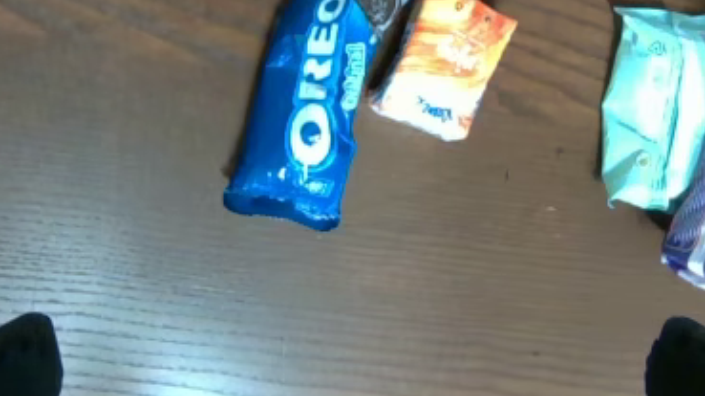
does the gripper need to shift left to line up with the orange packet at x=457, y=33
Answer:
Nope
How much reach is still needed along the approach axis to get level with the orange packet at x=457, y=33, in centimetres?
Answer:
I'd say 23.3 cm.
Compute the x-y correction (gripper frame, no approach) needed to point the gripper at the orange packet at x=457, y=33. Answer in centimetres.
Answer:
To line the gripper up with the orange packet at x=457, y=33 in its own frame, it should move 5.4 cm to the right and 2.2 cm down.
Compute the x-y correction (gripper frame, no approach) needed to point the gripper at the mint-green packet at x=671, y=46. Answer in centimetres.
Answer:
Move the gripper 18.4 cm to the right and 4.0 cm down.
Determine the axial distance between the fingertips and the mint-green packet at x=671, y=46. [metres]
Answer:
Something like 0.270 m.
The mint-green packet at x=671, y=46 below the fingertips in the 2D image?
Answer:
Nope.
